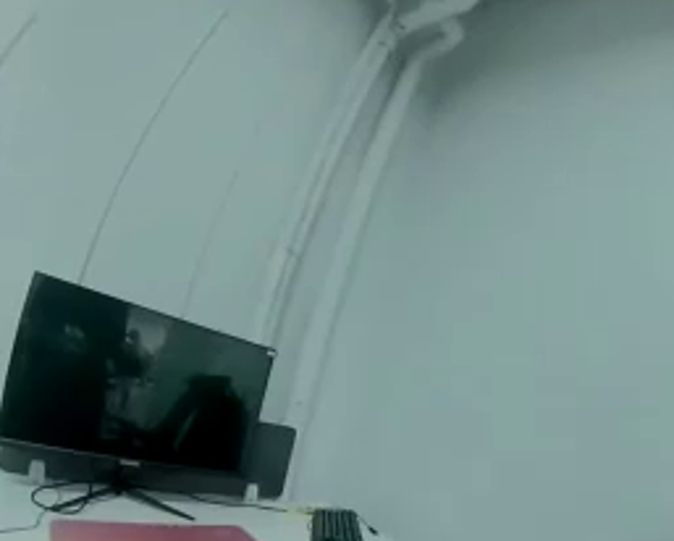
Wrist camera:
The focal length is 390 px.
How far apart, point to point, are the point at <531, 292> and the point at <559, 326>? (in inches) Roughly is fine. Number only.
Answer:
7
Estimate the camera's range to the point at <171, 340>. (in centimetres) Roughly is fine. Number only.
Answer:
103
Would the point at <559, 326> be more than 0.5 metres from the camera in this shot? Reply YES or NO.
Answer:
YES
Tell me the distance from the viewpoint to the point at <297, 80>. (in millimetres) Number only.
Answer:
1619
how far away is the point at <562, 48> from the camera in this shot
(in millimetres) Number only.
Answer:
1625
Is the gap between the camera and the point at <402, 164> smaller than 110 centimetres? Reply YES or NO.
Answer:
NO
